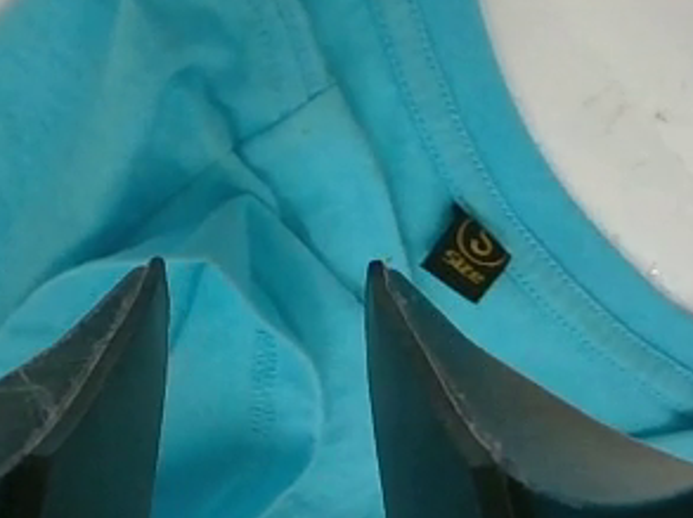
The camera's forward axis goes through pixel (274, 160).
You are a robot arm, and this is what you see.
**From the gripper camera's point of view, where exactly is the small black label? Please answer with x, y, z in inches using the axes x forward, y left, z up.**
(8.3, -1.7, -0.8)

